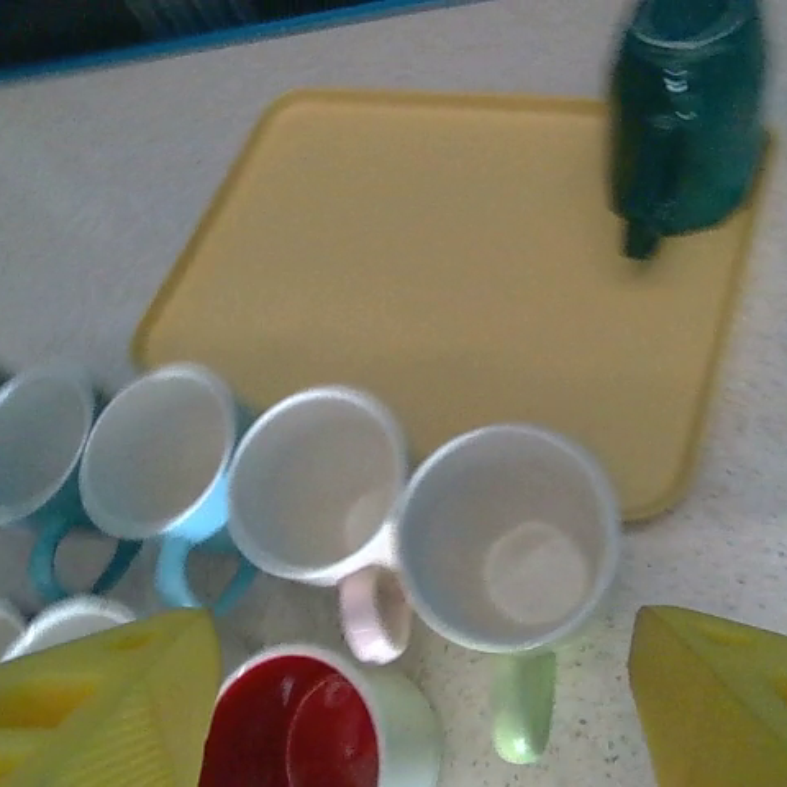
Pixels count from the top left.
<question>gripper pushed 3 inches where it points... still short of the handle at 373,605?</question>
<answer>yep</answer>
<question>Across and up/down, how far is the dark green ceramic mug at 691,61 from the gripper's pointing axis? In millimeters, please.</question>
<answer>right by 122 millimeters and up by 82 millimeters</answer>
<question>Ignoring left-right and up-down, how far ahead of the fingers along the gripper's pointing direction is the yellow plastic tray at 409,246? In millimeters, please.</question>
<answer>363 millimeters</answer>
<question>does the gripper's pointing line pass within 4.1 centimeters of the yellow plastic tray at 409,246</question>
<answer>yep</answer>
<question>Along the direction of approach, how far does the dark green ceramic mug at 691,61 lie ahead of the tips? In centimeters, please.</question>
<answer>25.6 centimeters</answer>
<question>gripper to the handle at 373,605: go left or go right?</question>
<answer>left</answer>
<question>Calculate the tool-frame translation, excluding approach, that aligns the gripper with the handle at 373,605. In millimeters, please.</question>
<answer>left by 18 millimeters and down by 112 millimeters</answer>
